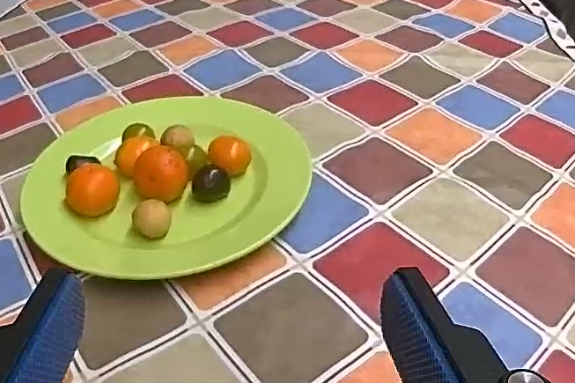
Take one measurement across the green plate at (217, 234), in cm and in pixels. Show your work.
True size ≈ 21.8 cm
Edge pixels: (22, 215), (311, 161)
Size in the image = √((311 - 22)² + (215 - 161)²) = 294 px
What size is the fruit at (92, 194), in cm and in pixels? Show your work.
True size ≈ 3.9 cm
Edge pixels: (92, 163), (92, 217)
Size in the image = 217 - 163 = 54 px
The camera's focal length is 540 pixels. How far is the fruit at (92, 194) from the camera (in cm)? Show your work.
Distance = focal length · true size / size in the image = 540 · 3.9 / 54 = 39.0 cm
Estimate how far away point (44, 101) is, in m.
0.56
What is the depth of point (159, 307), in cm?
31.8
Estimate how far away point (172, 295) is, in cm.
32.6
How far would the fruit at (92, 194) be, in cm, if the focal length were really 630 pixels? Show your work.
Distance = focal length · true size / size in the image = 630 · 3.9 / 54 = 45.5 cm
